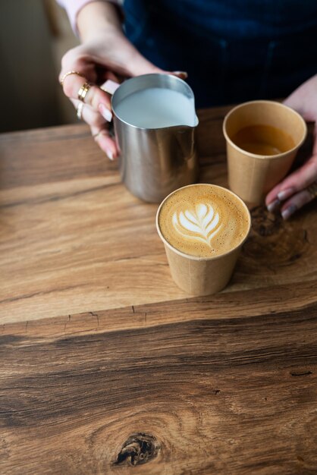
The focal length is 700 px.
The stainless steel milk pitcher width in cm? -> 7.1 cm or so.
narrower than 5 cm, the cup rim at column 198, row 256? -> No.
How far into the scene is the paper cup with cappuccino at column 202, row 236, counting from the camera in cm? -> Approximately 60.1 cm.
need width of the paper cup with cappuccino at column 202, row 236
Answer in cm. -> That'd be about 7.6 cm.
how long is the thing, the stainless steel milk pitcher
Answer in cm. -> close to 12.0 cm
